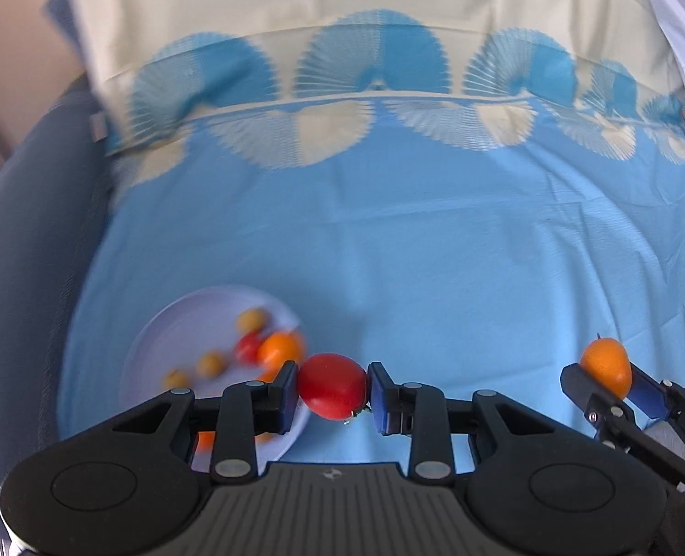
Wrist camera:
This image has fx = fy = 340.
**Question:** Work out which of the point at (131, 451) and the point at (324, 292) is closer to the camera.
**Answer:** The point at (131, 451).

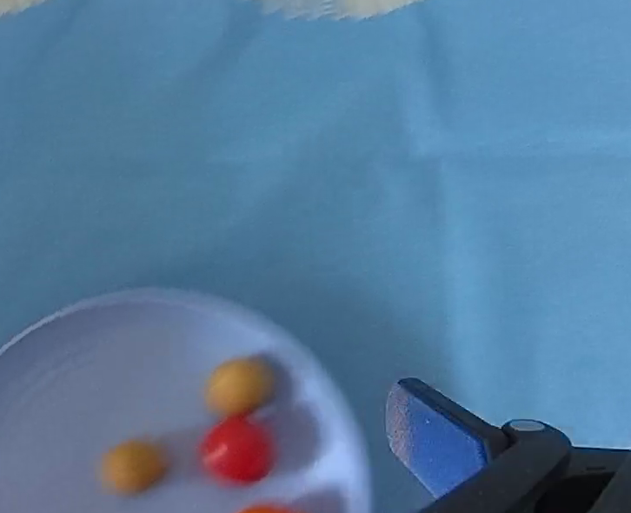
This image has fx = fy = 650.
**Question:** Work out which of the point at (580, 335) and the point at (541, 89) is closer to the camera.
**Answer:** The point at (580, 335).

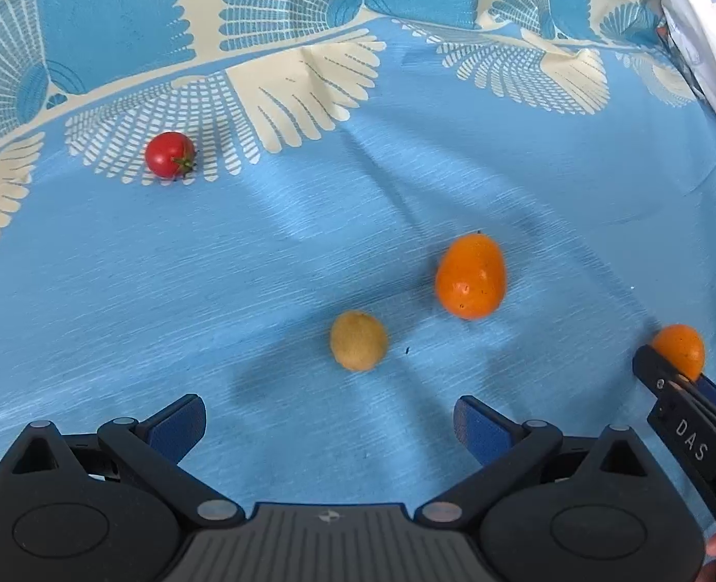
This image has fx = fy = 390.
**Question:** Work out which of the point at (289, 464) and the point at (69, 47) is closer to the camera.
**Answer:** The point at (289, 464).

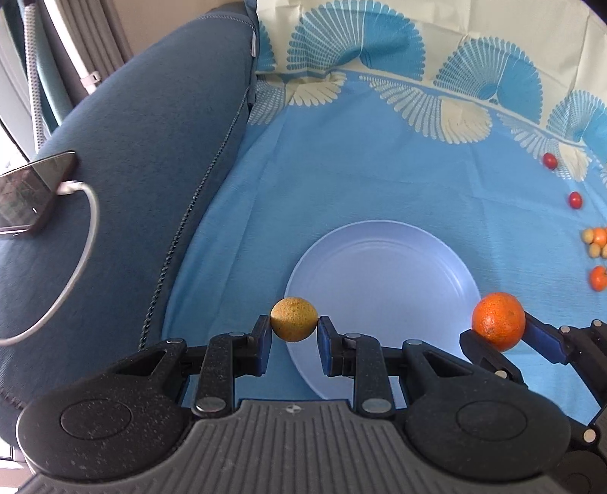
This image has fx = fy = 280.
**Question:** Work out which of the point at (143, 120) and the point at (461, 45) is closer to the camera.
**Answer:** The point at (143, 120).

